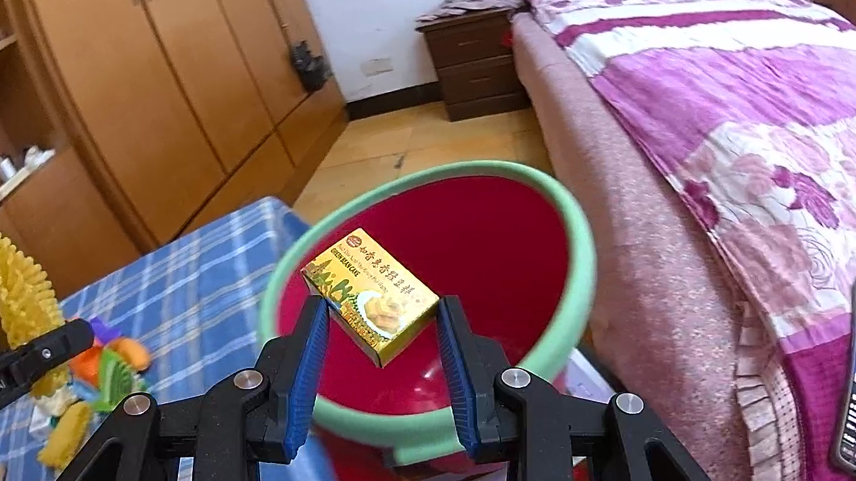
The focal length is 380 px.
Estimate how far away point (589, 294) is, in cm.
19.4
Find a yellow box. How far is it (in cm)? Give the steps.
Position in the image: (379, 302)
Edge pixels: (338, 322), (401, 265)
Apparent size = √((401 - 338)² + (322 - 265)²) = 85 px
Real size ≈ 2.7 cm
Distance = focal length × real size / apparent size = 380 × 2.7 / 85 = 12.1 cm
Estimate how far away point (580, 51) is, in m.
0.848
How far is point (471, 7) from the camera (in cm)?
158.5
